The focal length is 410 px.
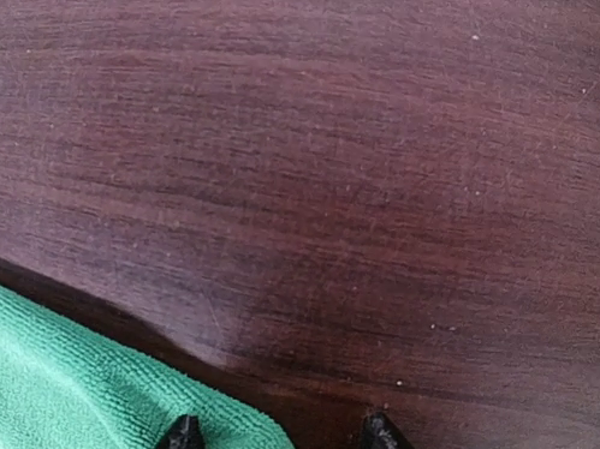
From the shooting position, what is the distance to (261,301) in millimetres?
99

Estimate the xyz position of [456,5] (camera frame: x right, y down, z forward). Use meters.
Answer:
(0.045, -0.061, 0.097)

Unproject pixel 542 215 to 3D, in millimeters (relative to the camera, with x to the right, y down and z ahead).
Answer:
(64, -2, 95)

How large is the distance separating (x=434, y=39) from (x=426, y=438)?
106mm

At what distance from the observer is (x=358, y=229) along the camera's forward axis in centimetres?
9.8

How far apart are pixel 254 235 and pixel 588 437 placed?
118 millimetres

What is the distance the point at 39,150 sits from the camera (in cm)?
10.4

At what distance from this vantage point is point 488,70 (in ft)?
0.316

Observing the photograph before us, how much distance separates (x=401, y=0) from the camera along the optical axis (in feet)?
0.322

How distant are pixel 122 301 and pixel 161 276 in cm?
1.4

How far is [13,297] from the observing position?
0.097 meters

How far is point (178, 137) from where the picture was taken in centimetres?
10.1

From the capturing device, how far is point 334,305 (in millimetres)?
98

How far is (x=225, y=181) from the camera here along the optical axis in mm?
100

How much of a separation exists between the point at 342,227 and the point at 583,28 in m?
0.099

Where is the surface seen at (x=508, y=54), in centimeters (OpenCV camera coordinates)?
(5.8, -4.6, 9.6)

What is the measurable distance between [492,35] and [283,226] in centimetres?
7.8

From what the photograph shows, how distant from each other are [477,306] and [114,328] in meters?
0.096
